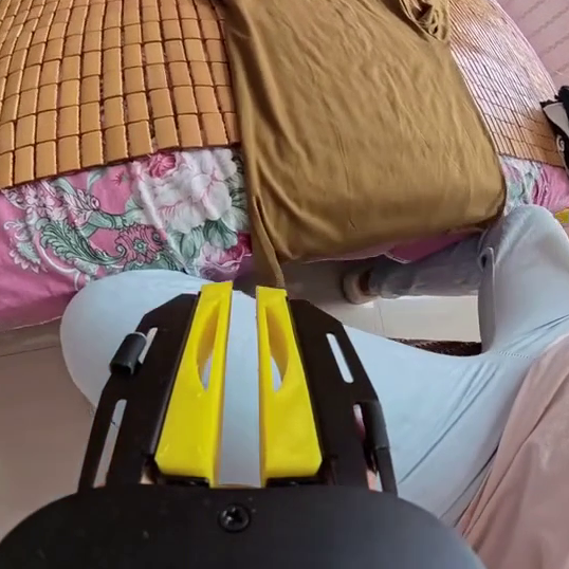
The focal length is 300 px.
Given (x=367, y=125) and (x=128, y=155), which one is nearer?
(x=128, y=155)

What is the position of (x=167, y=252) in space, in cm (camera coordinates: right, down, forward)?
(-10.0, -2.8, 24.2)

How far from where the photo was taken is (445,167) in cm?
35.3

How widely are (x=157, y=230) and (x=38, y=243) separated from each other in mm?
108

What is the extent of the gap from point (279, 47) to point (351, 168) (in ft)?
0.57

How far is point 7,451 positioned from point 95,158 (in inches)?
35.13

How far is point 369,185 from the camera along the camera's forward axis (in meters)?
0.30

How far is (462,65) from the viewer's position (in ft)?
1.41

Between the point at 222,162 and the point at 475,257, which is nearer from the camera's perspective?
the point at 222,162

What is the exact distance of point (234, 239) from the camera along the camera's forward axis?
0.842 feet

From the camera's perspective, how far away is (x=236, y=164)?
25.4 cm

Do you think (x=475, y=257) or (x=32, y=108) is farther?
(x=475, y=257)

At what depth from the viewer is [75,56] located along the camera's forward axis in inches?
8.10

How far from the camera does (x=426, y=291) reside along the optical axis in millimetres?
653

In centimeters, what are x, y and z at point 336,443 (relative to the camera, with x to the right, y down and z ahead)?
(1.4, 3.8, 6.6)

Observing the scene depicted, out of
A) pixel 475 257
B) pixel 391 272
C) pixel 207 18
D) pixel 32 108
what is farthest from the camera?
pixel 391 272

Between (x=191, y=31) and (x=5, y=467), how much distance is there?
3.600ft

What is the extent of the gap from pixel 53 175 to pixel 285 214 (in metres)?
0.21

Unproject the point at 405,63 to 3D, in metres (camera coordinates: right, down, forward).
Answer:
(0.192, -0.326, 0.357)

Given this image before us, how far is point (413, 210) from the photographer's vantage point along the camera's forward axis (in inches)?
13.45

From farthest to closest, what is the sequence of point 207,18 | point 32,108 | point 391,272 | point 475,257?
point 391,272 > point 475,257 > point 207,18 > point 32,108

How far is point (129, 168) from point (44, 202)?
8.2 cm

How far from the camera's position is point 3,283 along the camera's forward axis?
188 millimetres
